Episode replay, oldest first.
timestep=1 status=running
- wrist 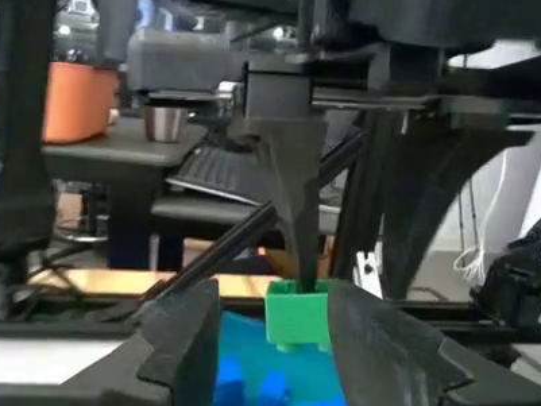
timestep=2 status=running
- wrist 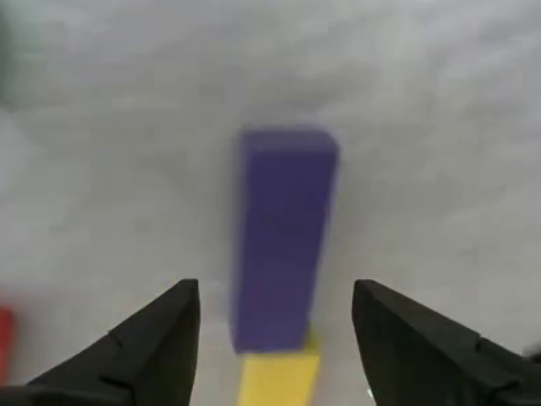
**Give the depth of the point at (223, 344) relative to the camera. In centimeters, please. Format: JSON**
{"value_cm": 17.5}

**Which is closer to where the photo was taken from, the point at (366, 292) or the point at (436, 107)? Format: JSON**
{"value": "point at (366, 292)"}

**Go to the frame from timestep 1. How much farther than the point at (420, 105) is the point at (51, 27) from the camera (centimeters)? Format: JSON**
{"value_cm": 15.1}

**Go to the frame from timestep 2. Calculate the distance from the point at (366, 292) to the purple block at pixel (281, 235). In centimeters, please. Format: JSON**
{"value_cm": 3.8}

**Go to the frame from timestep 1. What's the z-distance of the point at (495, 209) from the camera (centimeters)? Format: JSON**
{"value_cm": 285.6}

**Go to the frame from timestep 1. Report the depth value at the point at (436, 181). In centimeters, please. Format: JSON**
{"value_cm": 18.1}

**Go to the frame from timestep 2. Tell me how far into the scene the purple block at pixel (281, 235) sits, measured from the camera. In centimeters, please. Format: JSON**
{"value_cm": 12.8}

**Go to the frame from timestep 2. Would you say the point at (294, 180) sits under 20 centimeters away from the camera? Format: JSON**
{"value": true}

